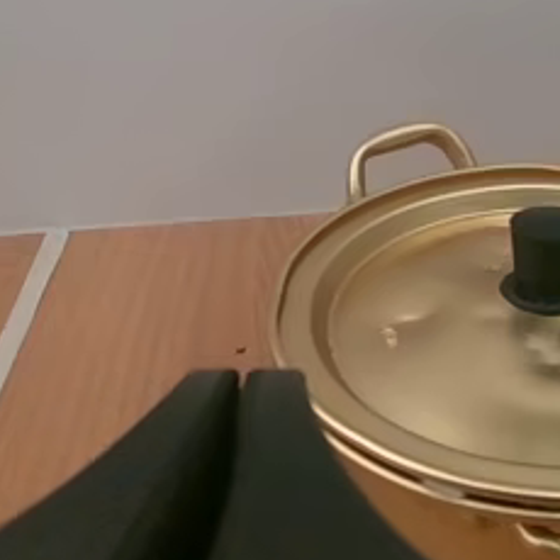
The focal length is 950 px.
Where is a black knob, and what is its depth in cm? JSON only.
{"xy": [546, 254], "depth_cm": 27.2}
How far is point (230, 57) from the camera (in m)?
0.46
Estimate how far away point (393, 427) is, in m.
0.25
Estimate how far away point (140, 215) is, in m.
0.50
